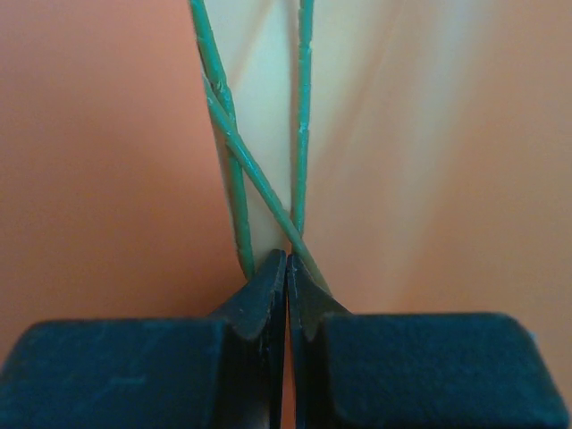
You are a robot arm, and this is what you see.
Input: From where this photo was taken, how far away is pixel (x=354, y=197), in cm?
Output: The camera is 16.4 cm from pixel (x=354, y=197).
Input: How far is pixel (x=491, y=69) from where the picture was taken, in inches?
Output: Close to 7.1 in.
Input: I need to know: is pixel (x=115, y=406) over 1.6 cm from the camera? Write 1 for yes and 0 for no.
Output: 1
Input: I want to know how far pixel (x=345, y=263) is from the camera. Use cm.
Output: 16.8 cm.
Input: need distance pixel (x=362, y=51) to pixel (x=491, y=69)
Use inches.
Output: Approximately 3.3 in.
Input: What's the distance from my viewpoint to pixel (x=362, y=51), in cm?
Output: Approximately 14.5 cm.
